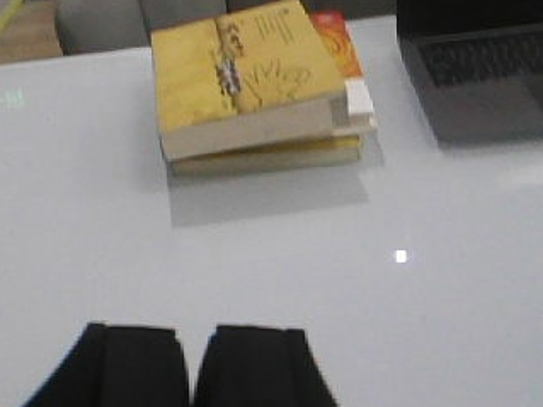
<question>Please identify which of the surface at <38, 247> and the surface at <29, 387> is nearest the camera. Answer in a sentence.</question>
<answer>Of the surface at <38, 247> and the surface at <29, 387>, the lower depth value goes to the surface at <29, 387>.</answer>
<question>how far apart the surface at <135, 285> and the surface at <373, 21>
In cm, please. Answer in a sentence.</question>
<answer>A string stretched from the surface at <135, 285> to the surface at <373, 21> would measure 47.9 centimetres.</answer>
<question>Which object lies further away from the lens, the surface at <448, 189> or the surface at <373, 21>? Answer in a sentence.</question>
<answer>Of the surface at <448, 189> and the surface at <373, 21>, the camera is farther from the surface at <373, 21>.</answer>
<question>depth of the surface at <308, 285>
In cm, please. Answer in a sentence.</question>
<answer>The distance between the lens and the surface at <308, 285> is 55.1 centimetres.</answer>
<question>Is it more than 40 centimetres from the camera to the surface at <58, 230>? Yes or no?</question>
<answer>Yes</answer>
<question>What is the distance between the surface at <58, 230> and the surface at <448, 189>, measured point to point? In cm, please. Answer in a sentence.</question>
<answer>Measured point to point, the surface at <58, 230> and the surface at <448, 189> are 29.7 centimetres apart.</answer>
